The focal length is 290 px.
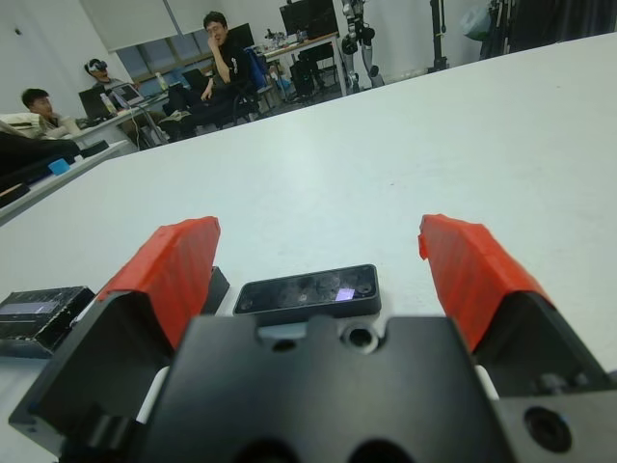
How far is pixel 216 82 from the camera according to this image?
214.7cm

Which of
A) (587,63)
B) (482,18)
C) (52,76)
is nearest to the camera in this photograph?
(587,63)

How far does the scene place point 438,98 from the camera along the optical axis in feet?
1.34

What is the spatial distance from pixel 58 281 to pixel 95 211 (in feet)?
0.63

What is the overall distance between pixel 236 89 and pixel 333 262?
2366 millimetres

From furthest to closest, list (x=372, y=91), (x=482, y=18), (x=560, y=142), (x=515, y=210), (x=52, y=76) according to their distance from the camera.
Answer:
(x=52, y=76) > (x=482, y=18) > (x=372, y=91) > (x=560, y=142) > (x=515, y=210)

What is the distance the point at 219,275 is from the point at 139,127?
2902mm

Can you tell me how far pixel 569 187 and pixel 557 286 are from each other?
0.09 metres

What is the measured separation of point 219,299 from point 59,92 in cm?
361.7

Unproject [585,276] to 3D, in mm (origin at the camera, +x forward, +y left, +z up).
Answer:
(138, -130, -13)

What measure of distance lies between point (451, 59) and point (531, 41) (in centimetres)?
80.9

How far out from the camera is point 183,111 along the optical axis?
7.070ft

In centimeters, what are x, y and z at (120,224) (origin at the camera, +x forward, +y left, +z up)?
(37.8, 26.0, 3.4)

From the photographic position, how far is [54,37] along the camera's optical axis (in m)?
2.53

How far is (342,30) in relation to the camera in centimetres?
237.0

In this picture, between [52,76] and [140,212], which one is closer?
[140,212]

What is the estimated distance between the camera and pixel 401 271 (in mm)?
176

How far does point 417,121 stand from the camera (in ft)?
1.18

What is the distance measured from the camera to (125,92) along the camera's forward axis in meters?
2.33

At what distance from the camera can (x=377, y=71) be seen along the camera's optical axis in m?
2.31

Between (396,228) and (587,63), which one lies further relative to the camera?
(587,63)

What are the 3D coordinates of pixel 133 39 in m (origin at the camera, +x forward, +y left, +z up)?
(3.018, 1.971, 2.254)

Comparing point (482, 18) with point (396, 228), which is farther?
point (482, 18)
